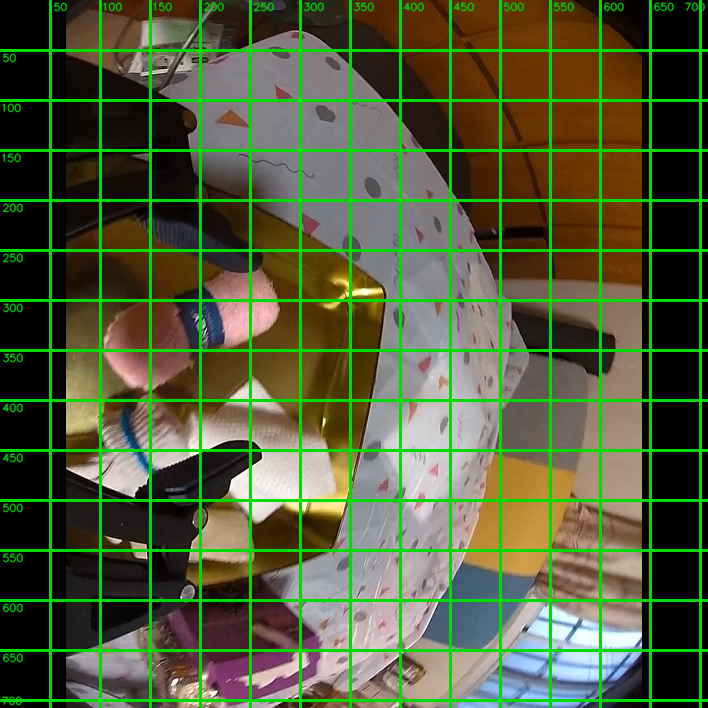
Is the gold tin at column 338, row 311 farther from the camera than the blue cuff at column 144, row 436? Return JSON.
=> {"answer": true}
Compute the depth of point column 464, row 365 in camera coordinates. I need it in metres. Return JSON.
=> {"answer_m": 0.491}
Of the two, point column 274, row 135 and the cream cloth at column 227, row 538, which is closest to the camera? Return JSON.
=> {"answer": "cream cloth at column 227, row 538"}
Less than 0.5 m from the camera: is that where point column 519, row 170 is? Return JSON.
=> {"answer": false}
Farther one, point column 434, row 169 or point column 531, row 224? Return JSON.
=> {"answer": "point column 531, row 224"}
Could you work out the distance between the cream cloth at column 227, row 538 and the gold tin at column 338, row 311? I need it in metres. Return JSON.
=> {"answer_m": 0.242}
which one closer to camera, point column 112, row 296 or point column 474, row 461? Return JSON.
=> {"answer": "point column 112, row 296"}
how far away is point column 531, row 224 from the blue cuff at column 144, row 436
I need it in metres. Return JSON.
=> {"answer_m": 1.278}
